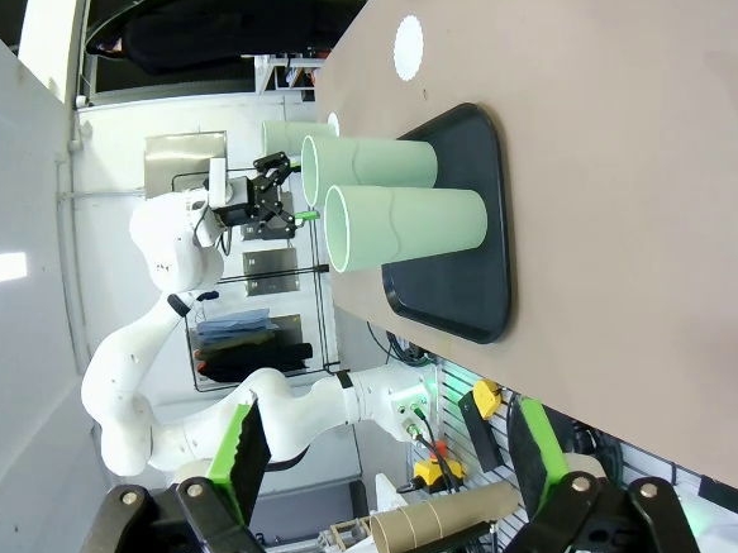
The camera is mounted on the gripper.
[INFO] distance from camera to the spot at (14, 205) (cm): 243
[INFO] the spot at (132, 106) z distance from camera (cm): 368
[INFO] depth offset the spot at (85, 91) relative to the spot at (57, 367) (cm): 51
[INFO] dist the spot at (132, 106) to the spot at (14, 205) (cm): 167
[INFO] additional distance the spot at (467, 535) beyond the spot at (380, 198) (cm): 20
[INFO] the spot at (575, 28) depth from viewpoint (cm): 31
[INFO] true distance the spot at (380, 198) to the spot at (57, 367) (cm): 361
